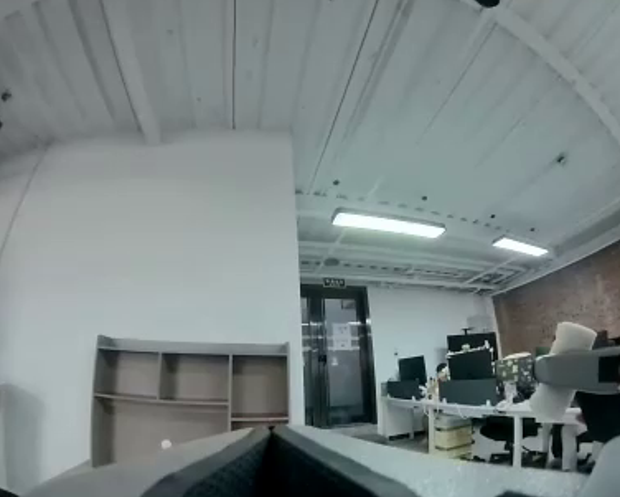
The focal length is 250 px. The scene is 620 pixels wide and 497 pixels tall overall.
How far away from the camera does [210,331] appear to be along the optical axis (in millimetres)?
1089

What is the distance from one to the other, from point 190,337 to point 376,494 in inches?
47.75

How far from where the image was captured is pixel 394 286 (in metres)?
4.78

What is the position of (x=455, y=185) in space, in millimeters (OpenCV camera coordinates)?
(1571, -713, 2628)

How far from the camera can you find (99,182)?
1330 mm

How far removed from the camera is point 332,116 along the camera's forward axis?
188.4 centimetres

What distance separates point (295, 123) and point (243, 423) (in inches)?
79.57

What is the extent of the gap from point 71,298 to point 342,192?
2.48m

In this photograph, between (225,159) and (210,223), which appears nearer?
(210,223)

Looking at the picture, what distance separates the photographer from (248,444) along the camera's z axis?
0.250 ft

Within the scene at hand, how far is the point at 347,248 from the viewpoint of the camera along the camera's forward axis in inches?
132.55

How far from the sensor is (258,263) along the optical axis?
1.33 metres

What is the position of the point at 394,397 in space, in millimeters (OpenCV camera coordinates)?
(1381, 2188, 3349)

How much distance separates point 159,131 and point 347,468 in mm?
1982

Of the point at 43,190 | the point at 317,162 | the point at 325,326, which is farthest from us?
the point at 325,326

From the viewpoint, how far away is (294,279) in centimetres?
134.2

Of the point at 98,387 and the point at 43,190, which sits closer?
the point at 98,387

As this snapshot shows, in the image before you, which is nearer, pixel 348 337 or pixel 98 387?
pixel 98 387

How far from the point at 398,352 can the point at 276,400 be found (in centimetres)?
375.8

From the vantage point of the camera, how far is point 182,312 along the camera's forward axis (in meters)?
1.09

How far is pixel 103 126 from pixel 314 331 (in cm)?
396.9

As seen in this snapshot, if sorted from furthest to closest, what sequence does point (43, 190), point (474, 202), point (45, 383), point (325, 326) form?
point (325, 326) > point (474, 202) > point (43, 190) > point (45, 383)

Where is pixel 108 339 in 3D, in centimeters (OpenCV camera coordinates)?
(-93.6, 38.9, 87.1)
